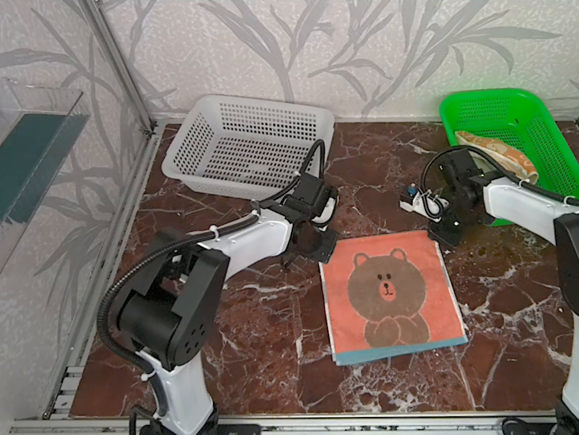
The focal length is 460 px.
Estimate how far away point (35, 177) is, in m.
0.653
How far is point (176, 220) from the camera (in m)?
1.048
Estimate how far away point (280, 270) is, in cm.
96.6
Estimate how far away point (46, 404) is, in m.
0.845
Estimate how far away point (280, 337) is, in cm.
87.6
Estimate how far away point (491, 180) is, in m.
0.743
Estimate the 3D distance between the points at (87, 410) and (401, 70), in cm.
96.5
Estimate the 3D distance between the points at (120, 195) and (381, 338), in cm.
73.4
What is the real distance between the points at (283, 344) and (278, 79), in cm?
64.3
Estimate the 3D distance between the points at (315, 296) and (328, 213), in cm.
20.5
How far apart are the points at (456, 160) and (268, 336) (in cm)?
48.7
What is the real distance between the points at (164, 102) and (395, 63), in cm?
62.3
